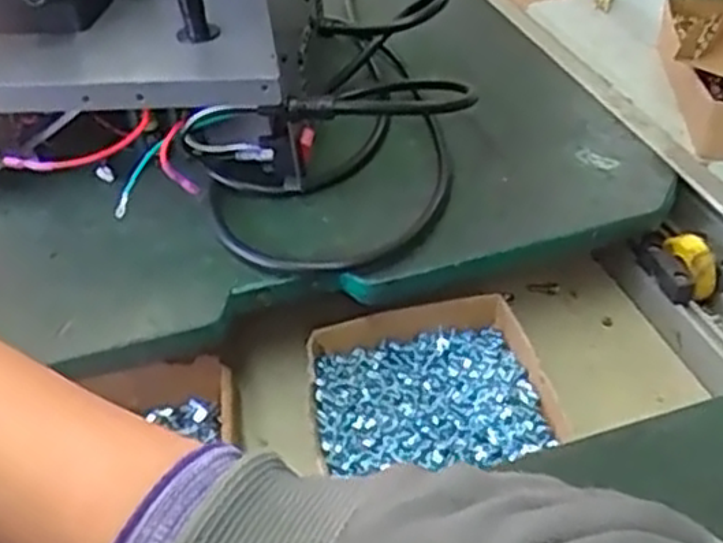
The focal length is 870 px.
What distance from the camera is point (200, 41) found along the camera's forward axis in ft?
2.002

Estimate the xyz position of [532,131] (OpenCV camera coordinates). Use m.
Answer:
(0.136, -0.111, 0.680)

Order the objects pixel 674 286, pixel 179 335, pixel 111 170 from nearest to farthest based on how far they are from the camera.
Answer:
pixel 179 335, pixel 674 286, pixel 111 170

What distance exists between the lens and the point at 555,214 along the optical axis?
58.8cm

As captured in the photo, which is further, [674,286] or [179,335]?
[674,286]

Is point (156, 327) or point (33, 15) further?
point (33, 15)

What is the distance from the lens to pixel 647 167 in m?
0.632

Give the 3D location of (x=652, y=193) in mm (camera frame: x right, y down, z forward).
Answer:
(206, -55, 598)

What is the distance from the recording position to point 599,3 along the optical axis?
0.870 m

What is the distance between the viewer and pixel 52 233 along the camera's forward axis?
1.967ft

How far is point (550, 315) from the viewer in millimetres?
658

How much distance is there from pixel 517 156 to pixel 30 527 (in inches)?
18.72

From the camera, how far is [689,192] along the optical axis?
2.070 ft

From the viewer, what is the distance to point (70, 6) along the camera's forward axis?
619mm

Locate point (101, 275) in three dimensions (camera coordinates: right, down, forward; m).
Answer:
(-0.163, 0.002, 0.569)

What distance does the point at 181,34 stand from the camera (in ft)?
1.991

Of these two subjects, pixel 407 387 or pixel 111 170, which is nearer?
pixel 407 387

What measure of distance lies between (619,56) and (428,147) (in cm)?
25.4

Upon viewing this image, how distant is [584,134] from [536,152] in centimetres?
5.1

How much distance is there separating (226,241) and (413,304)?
5.14 inches

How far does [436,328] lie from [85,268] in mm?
232

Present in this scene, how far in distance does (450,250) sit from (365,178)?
0.114 metres

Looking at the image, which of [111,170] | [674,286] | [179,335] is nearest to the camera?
[179,335]
